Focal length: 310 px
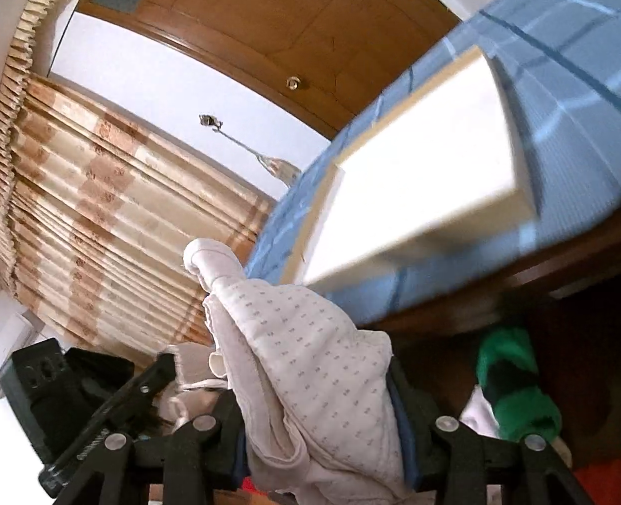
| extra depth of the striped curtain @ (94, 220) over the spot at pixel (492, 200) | 1390 mm |
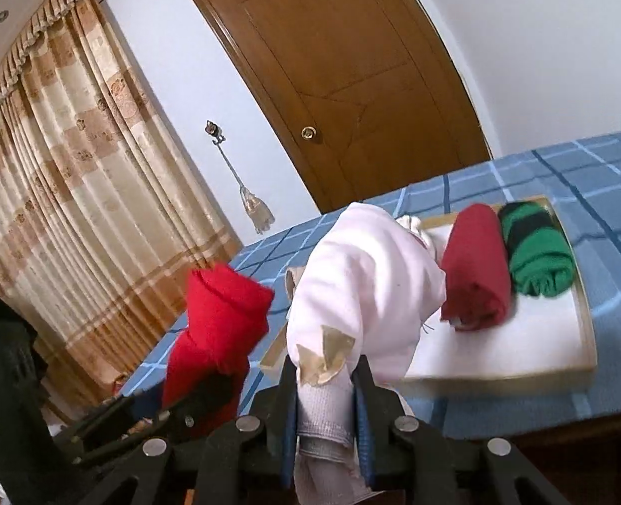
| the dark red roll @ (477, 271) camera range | 208 mm |
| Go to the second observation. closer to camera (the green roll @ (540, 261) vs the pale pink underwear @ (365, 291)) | the pale pink underwear |
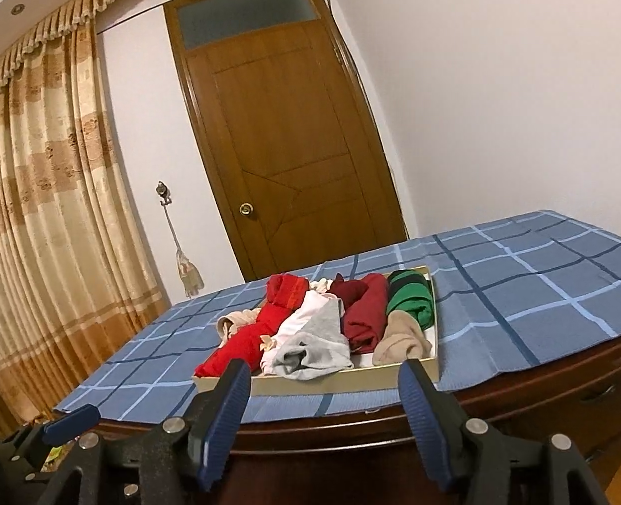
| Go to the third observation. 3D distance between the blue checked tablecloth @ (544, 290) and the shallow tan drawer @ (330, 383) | 292 mm |
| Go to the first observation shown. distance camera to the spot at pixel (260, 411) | 79 mm |
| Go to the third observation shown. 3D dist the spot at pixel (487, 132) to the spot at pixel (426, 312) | 748 mm |
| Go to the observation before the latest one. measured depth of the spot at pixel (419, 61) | 1103 mm |
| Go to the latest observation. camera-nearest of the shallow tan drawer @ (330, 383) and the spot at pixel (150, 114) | the shallow tan drawer @ (330, 383) |
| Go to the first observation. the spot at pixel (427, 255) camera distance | 197 mm |
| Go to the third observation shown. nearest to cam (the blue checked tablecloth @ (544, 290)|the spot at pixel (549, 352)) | the spot at pixel (549, 352) |
